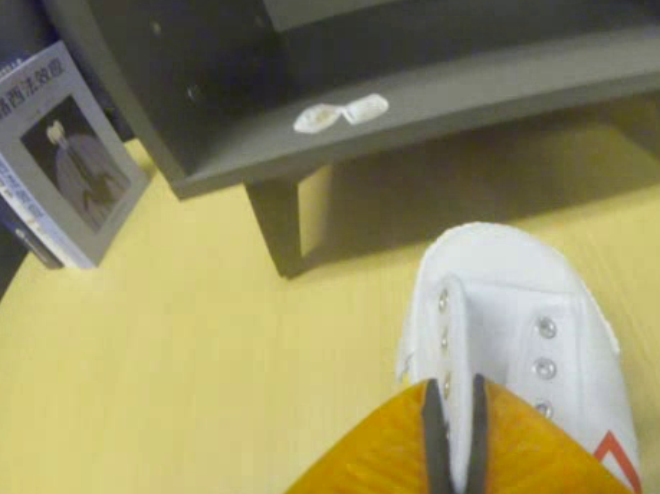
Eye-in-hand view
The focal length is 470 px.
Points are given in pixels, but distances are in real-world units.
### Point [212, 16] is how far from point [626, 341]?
395 mm.

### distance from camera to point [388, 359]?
281 mm.

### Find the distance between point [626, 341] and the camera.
223 mm.

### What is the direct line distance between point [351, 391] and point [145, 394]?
175 mm.

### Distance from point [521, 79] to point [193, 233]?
346 mm.

